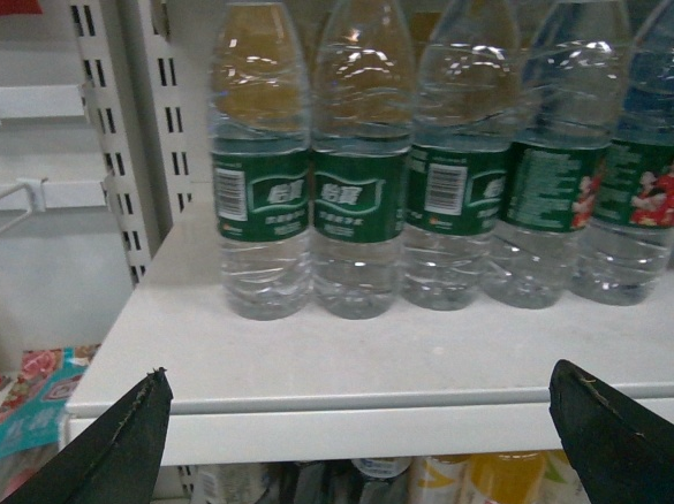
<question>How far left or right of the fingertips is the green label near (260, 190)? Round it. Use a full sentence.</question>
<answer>The lateral move that lines the hand up with the green label near (260, 190) is 4 cm left.</answer>
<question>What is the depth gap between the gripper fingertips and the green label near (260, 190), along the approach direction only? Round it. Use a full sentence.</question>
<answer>The remaining forward travel before the fingers are even with the green label near (260, 190) is 19 cm.</answer>
